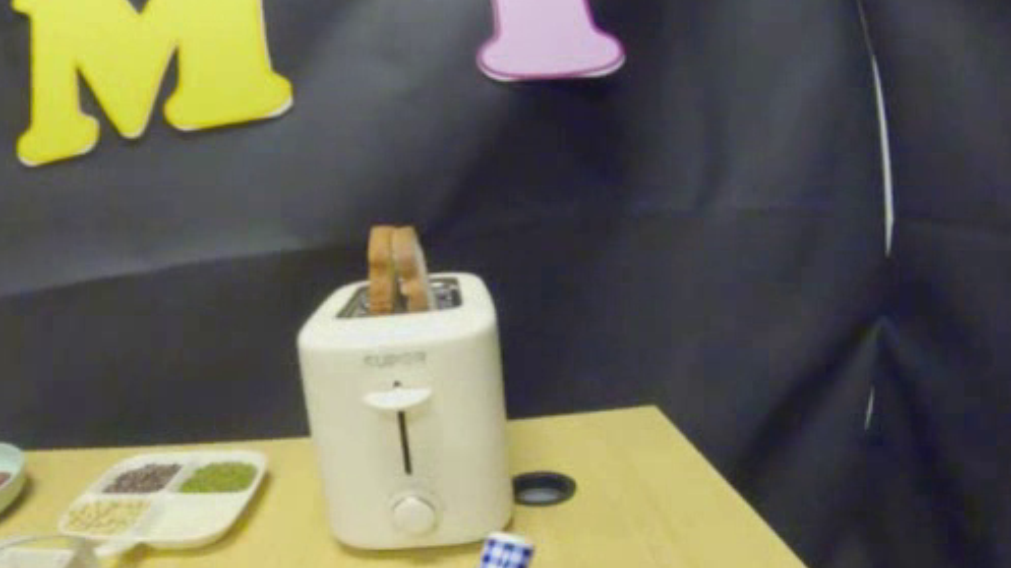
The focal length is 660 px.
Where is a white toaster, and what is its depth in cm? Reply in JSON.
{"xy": [403, 381], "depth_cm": 35.4}
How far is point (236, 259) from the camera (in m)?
0.654
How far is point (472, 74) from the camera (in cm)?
61.4
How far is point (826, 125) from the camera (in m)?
0.633
